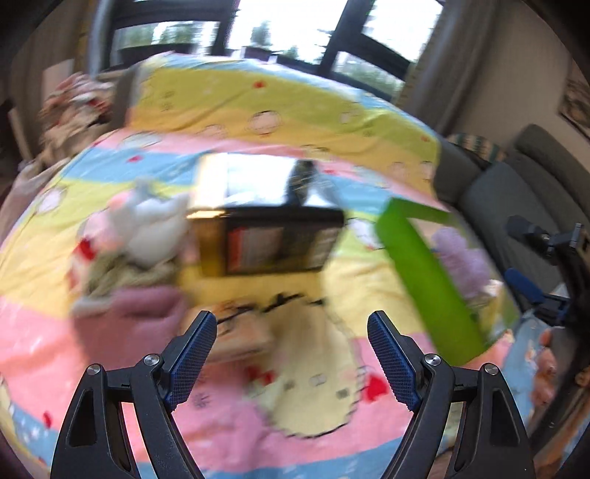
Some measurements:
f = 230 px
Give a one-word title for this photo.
Clutter

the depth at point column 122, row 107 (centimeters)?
Approximately 38.1 cm.

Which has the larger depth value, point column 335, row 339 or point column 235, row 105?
point column 235, row 105

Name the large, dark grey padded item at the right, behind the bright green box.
A sofa

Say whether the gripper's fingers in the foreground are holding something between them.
No, they're open and empty

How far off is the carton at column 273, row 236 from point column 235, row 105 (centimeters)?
It comes to 46.2 cm.

